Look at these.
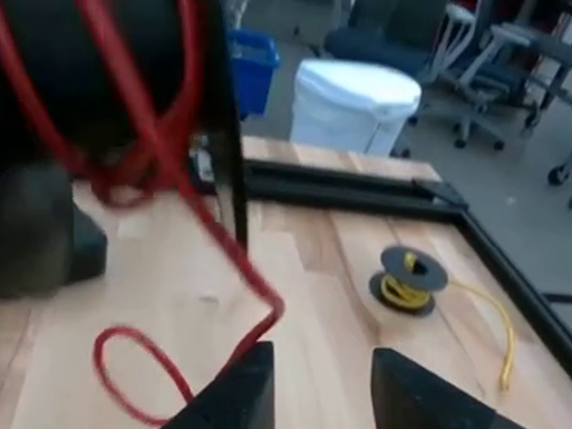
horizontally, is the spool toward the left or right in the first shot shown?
Right.

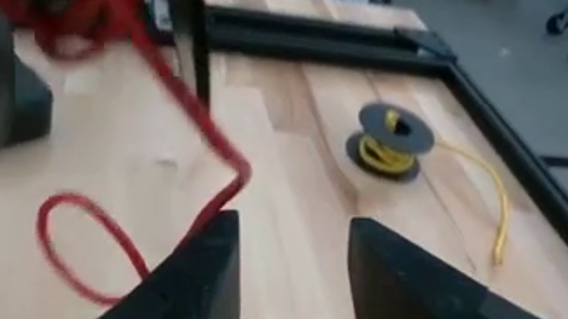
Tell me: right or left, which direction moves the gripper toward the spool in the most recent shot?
Right.

